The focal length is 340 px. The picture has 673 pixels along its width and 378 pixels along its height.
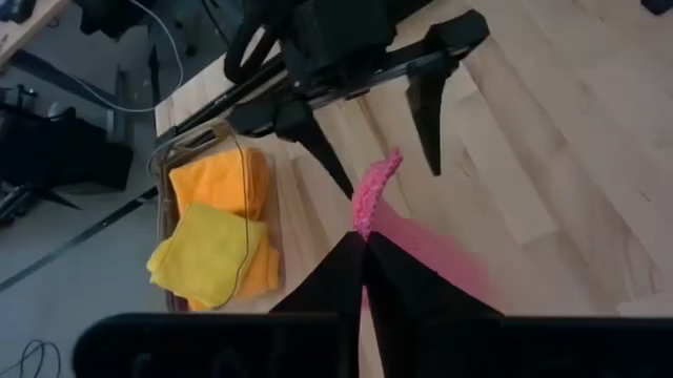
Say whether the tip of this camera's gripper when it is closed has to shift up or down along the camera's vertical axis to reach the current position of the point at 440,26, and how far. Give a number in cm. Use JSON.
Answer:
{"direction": "up", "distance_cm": 12.6}

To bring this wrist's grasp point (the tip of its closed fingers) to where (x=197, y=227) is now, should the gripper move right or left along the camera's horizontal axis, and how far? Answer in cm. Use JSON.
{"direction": "left", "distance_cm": 18.7}

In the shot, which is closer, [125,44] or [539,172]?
[539,172]

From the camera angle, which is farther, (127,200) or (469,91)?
(127,200)

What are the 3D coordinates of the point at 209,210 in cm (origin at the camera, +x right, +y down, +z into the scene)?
(-16.5, 2.3, 43.2)

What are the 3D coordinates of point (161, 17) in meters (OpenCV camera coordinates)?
(-1.208, -1.193, 2.290)

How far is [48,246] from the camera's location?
2.543 m

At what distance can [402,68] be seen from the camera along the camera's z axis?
0.237 m

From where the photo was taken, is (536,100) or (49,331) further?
(49,331)

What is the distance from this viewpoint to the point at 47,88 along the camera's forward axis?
2.724 meters

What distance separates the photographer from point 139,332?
0.034 metres

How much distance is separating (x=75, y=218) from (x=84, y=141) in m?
0.685

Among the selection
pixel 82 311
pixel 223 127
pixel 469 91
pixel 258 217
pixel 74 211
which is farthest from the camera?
pixel 74 211

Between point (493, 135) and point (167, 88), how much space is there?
237.9 centimetres

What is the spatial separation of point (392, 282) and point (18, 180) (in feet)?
8.819

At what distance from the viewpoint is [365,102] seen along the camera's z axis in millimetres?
486

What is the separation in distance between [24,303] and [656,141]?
3.481 meters

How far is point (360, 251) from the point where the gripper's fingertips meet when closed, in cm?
2.1

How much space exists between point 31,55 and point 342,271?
9.368 ft

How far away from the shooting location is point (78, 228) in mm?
2424

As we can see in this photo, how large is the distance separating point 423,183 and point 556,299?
0.182m

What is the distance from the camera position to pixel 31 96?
2.804 m

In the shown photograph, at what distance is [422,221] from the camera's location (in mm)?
405

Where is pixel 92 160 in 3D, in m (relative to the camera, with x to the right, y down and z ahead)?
(-1.589, -0.209, 2.166)

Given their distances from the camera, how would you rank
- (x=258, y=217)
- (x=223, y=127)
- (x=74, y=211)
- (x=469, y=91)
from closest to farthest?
(x=469, y=91) < (x=258, y=217) < (x=223, y=127) < (x=74, y=211)

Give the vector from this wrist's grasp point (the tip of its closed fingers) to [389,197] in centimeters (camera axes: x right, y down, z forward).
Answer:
(5.4, -1.2, 32.2)

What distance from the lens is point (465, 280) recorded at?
366 mm
